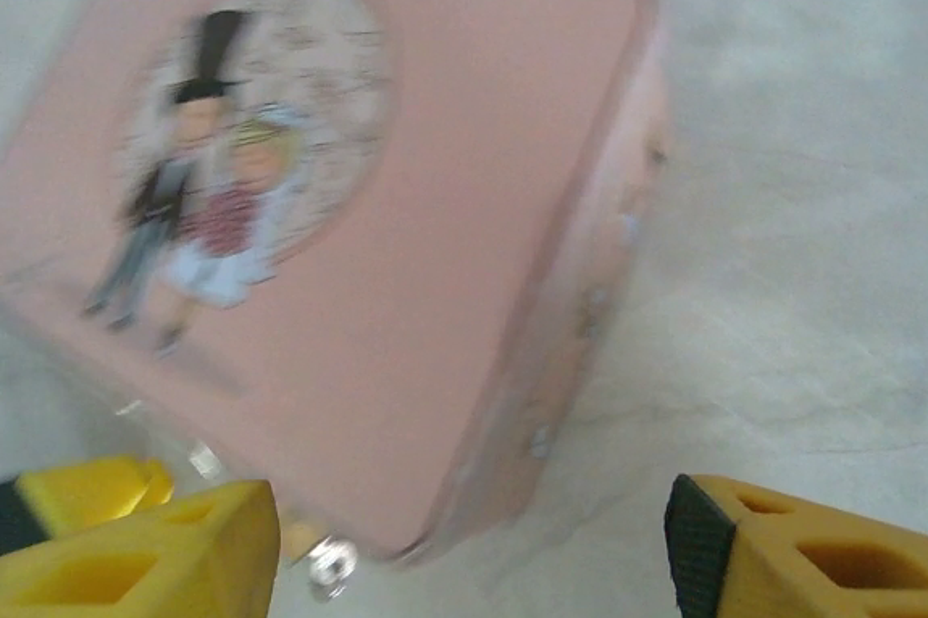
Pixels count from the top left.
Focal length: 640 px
Which way is the pink tin at x=315, y=196, left or right of the gripper jaws? -> Left
If the gripper moves 60 millimetres in the direction it points, is it still short of the pink tin at x=315, y=196, or not? -> Yes
how far up or down should you move the gripper, in its own frame, to line up on the pink tin at x=315, y=196? No need to be exact. -> Up by 5 millimetres
